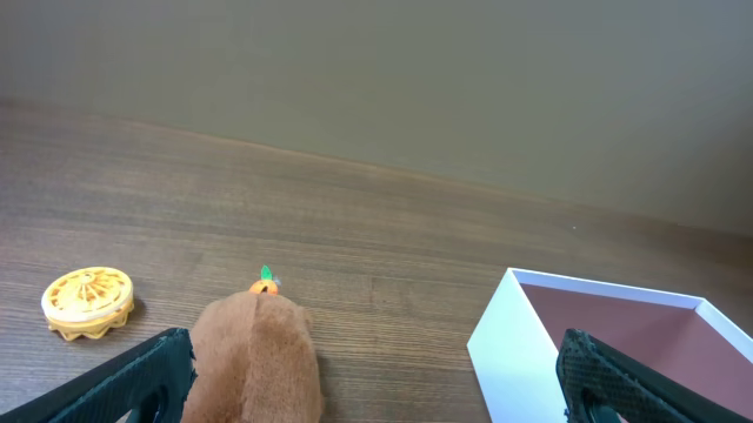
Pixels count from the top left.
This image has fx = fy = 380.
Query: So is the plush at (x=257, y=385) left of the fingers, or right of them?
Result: left
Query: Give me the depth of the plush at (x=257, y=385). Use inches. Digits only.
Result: 7.1
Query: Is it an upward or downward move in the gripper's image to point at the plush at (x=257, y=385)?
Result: down
